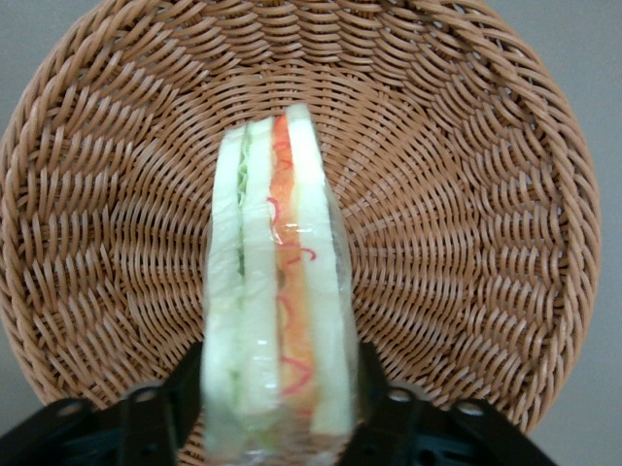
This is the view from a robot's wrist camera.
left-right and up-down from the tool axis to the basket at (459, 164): right: 3.7 in and up: 3.3 in
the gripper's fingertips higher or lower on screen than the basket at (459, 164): lower
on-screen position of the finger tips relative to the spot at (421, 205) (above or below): below
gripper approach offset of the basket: 2.5 in
